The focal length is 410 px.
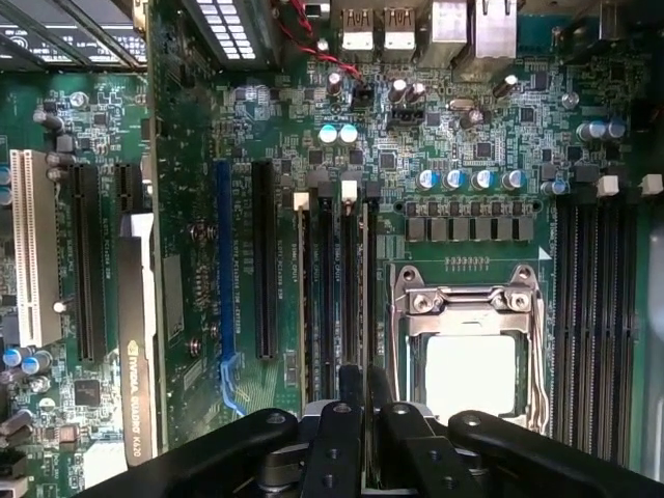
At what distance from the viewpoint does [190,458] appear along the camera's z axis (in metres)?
0.083

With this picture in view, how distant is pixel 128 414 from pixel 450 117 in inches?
6.96

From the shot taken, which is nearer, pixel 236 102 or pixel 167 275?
pixel 167 275

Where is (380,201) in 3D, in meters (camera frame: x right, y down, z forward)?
(0.023, -0.024, 0.191)

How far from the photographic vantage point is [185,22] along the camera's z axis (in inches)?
5.53

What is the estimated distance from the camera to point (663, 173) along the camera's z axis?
0.619 feet

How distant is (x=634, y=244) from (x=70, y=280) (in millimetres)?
267

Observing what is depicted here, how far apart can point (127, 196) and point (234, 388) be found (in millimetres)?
101

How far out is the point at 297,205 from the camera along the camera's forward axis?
0.563 ft

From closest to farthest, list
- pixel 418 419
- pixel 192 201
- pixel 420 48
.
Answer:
pixel 418 419 < pixel 192 201 < pixel 420 48

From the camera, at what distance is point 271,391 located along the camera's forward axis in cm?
19.7

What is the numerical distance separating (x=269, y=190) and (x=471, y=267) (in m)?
0.102

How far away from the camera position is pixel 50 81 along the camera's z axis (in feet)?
0.605

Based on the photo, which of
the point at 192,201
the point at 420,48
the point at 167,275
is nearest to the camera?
the point at 167,275

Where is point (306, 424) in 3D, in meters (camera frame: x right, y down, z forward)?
(-0.006, 0.045, 0.107)

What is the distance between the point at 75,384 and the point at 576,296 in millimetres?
245

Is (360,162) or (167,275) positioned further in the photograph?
(360,162)

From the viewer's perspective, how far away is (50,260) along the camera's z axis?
182 millimetres

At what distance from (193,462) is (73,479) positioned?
16.5 centimetres

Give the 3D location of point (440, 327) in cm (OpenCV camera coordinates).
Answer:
(5.1, 3.4, 19.0)

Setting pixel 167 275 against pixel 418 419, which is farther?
pixel 167 275

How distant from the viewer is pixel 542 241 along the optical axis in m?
0.195

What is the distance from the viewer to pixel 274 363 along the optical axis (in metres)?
0.196
